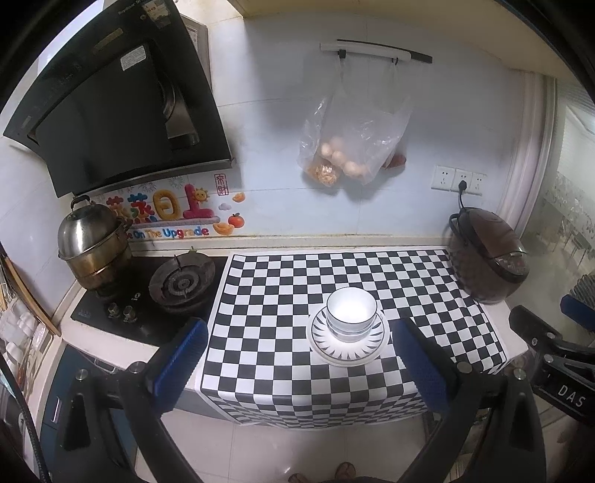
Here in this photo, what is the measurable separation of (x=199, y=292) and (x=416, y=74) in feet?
3.120

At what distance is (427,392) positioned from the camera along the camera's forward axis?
0.236 ft

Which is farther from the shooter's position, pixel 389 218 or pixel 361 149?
pixel 389 218

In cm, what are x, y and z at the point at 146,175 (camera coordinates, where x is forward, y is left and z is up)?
(60.6, 50.4, 25.5)

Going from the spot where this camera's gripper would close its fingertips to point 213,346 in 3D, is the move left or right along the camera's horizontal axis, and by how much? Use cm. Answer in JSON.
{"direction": "left", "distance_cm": 22.7}

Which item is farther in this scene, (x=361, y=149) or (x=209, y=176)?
(x=209, y=176)

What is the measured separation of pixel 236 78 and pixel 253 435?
1.521m

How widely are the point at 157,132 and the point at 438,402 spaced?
0.598 meters

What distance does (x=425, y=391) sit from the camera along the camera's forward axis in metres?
0.074

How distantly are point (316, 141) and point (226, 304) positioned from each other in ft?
1.750

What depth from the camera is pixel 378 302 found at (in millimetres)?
647

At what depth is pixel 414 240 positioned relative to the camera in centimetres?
83.8

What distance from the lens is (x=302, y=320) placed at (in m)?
0.615

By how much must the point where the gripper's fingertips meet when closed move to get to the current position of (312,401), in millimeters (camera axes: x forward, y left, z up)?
(305, -33, -304)

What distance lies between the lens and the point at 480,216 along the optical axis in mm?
583

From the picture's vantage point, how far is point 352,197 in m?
0.749

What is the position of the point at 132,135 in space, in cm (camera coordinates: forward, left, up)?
(38.9, 40.0, 28.2)

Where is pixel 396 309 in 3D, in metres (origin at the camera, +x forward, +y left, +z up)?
(0.621, -0.294, -0.172)

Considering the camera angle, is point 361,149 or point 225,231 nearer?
point 361,149

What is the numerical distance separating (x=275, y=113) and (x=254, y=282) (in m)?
0.535

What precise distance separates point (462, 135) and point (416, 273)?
52.7cm

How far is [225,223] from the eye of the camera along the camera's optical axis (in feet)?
2.743

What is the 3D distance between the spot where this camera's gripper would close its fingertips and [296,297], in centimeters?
55.8

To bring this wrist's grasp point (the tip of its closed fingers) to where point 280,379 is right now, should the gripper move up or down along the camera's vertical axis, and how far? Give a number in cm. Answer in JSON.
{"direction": "down", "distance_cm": 26.6}

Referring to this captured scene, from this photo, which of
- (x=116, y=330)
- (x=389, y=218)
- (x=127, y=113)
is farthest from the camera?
(x=389, y=218)

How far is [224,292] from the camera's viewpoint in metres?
0.696

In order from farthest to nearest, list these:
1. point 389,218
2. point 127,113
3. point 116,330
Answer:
point 389,218
point 116,330
point 127,113
